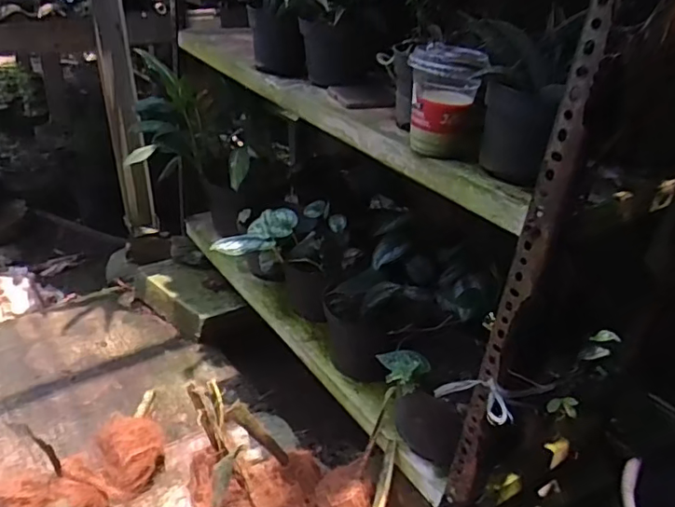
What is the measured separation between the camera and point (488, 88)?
60.3cm

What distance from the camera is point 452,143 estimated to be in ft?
2.11

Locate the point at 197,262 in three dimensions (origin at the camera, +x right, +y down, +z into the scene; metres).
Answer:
(-0.337, 0.021, 1.343)

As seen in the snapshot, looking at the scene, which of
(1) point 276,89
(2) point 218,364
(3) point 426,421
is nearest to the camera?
(3) point 426,421

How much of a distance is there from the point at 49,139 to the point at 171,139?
1204 mm

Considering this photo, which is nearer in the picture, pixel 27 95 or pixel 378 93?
pixel 378 93

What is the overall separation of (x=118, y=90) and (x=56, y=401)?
0.75 m

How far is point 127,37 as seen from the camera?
132.0 centimetres

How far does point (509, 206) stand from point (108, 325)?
1.01 metres

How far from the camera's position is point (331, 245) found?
1.05m

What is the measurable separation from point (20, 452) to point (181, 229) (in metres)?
0.62

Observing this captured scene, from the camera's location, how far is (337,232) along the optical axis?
1062 millimetres

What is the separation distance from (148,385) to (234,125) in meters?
0.61

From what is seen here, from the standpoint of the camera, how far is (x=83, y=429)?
1.01m

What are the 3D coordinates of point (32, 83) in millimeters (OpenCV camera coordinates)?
(-1379, -768, 2527)

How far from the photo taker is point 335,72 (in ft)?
2.77

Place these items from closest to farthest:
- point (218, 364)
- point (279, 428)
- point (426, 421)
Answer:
point (426, 421)
point (279, 428)
point (218, 364)

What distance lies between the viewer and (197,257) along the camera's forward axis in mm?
1349

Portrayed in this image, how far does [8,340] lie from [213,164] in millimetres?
587

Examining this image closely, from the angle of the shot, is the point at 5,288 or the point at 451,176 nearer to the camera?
the point at 451,176

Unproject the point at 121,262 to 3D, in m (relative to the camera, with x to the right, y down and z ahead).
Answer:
(-0.572, 0.023, 1.484)

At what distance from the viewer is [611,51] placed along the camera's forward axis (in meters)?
0.42

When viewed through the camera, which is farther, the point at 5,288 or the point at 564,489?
the point at 5,288
